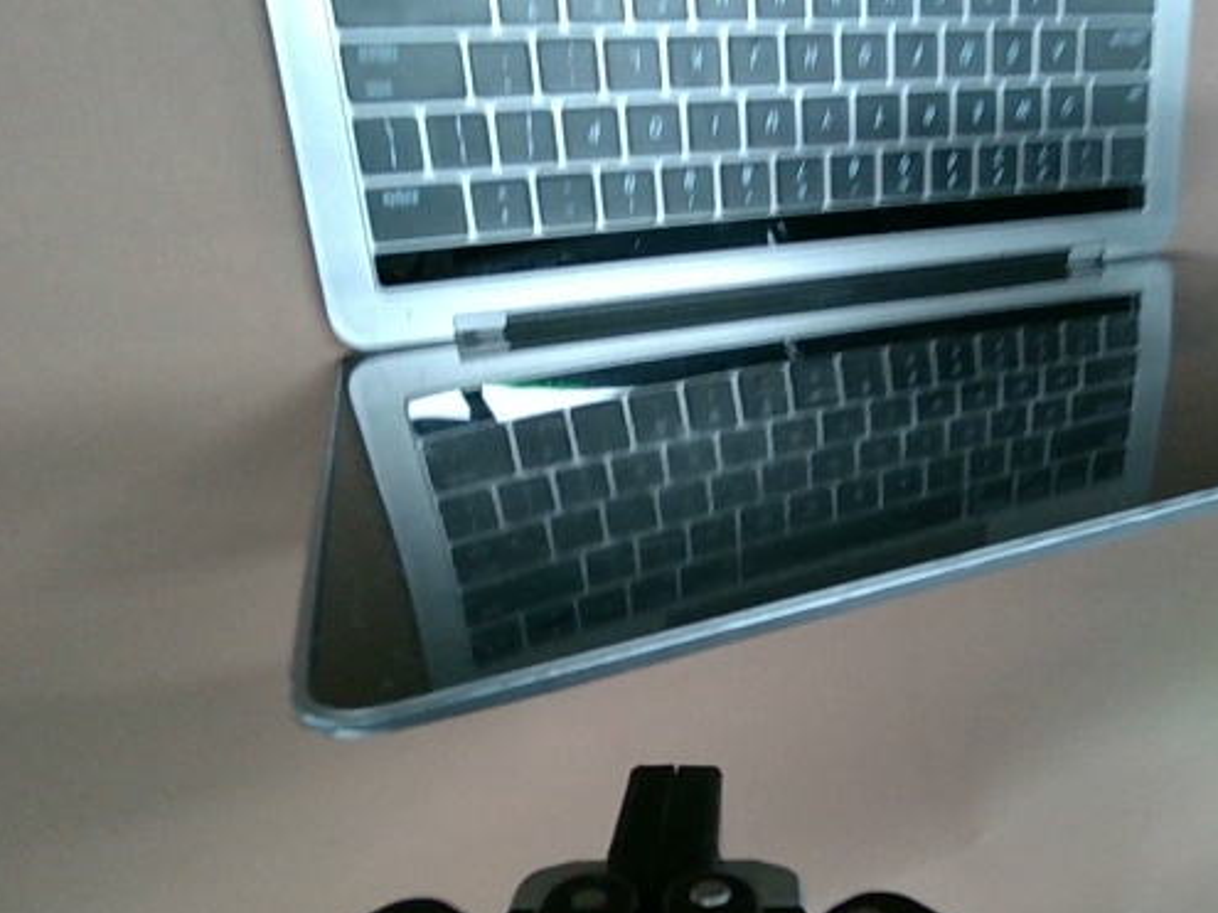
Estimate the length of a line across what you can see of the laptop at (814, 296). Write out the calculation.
Physical size ≈ 26.7 cm
Edges: (326, 296), (1167, 296)
Apparent size = 1167 - 326 = 841 px
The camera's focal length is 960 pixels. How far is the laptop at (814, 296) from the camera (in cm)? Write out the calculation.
Distance from the camera = focal length × physical size / apparent size = 960 × 26.7 / 841 = 30.5 cm
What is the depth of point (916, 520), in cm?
17.0
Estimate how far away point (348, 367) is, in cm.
26.8
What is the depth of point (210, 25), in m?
0.24
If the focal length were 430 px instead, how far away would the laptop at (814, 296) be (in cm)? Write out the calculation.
Distance from the camera = focal length × physical size / apparent size = 430 × 26.7 / 841 = 13.7 cm
